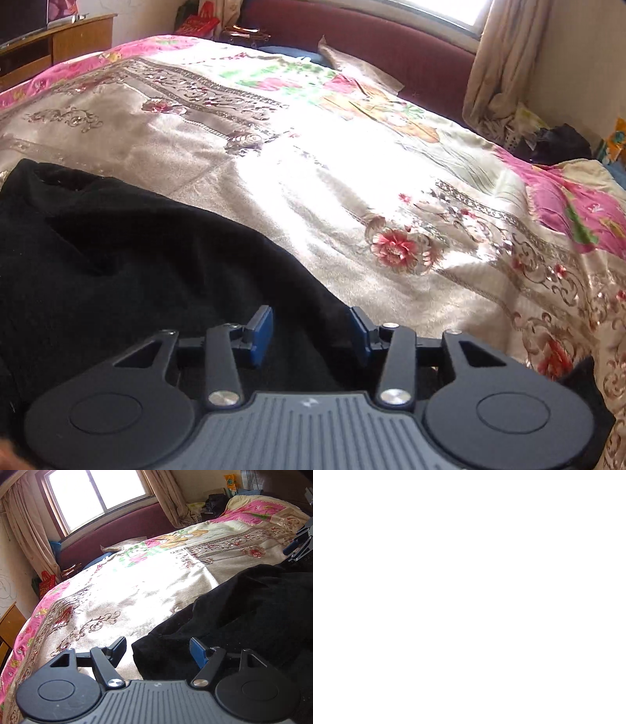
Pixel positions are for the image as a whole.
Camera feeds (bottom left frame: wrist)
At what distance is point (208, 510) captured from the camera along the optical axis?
4.232ft

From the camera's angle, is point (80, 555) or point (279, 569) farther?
point (80, 555)

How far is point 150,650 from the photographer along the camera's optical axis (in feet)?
0.644

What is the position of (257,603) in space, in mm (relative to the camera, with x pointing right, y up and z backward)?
(175, 3, -212)

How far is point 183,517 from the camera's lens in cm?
163.9

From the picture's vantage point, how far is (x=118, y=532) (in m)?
1.628

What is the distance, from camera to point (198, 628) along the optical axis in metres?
0.214

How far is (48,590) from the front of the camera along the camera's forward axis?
1.489 metres

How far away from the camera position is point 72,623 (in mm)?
374

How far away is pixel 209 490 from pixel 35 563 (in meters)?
2.587

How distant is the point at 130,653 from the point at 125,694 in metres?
0.195

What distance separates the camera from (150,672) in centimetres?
18.2

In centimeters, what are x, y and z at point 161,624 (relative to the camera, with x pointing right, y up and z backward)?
(0.7, -3.1, -24.1)

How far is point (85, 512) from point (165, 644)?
7.367 ft

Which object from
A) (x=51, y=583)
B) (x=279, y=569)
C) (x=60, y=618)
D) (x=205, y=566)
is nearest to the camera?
(x=279, y=569)

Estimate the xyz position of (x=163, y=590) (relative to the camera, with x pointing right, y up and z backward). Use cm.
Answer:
(1.4, 3.7, -36.1)

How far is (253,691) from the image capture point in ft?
0.150

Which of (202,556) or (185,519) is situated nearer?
(202,556)

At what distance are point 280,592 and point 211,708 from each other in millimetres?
278

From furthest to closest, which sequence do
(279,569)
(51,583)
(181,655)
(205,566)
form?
(51,583) → (205,566) → (279,569) → (181,655)

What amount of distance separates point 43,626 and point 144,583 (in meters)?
0.480

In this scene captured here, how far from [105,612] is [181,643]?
0.809ft

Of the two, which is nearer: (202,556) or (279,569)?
(279,569)
